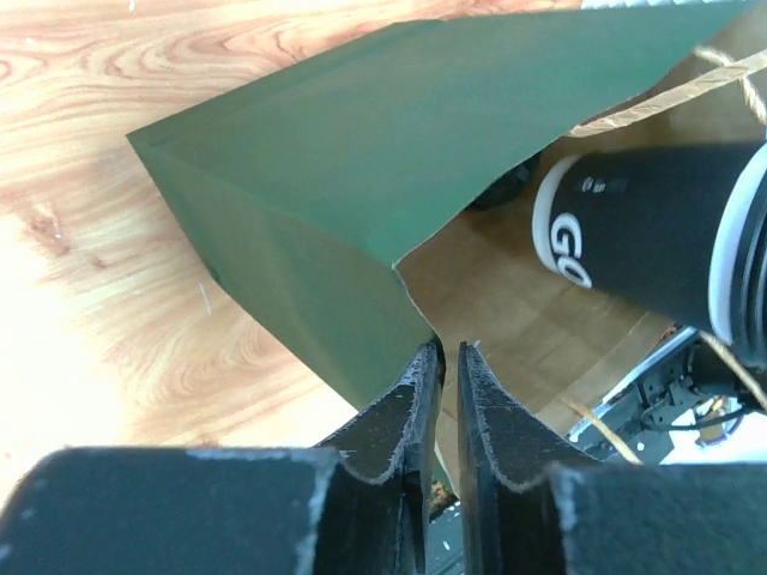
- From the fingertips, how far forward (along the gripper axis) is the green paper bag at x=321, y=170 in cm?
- roughly 7.0 cm
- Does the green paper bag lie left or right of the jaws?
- left
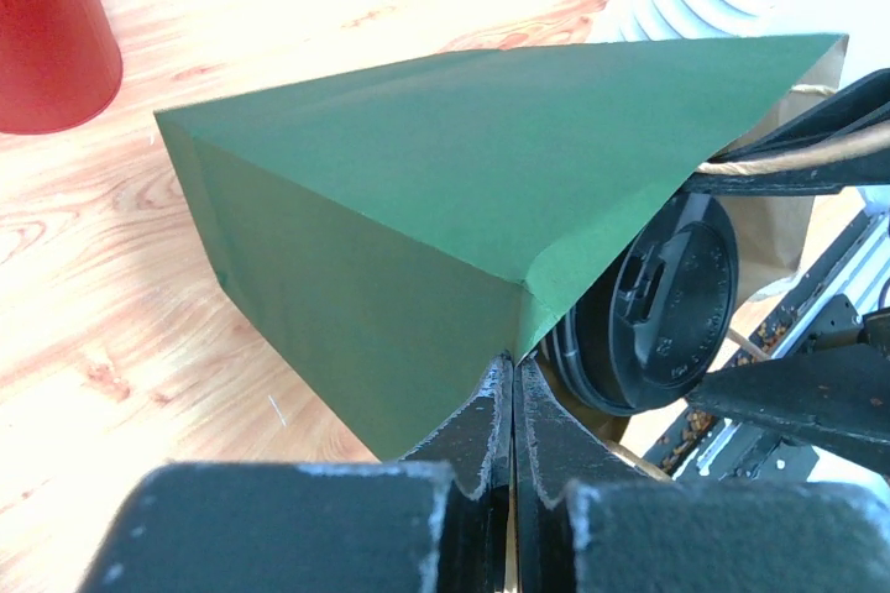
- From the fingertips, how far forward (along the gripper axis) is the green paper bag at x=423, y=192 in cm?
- roughly 4.6 cm
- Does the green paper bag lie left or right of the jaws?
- left
